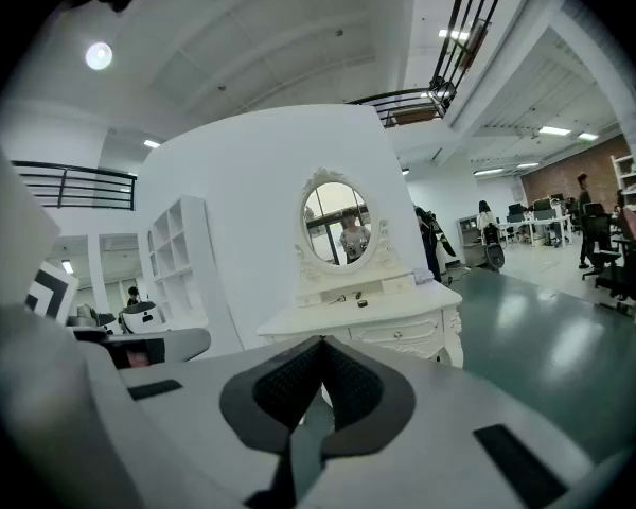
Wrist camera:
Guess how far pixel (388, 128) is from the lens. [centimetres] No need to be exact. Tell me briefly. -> From where the picture was taken, pixel (388, 128) is about 215 cm away.
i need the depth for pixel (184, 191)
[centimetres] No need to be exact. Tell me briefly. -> Looking through the camera, pixel (184, 191) is about 147 cm away.
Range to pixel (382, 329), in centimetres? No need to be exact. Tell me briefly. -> From where the picture was taken, pixel (382, 329) is about 61 cm away.
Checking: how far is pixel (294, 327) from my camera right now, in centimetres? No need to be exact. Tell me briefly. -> In this image, the depth of pixel (294, 327) is roughly 74 cm.
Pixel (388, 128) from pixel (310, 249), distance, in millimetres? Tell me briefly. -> From pixel (388, 128) to pixel (310, 249) it is 2618 mm.
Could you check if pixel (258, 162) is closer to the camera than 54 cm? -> No.
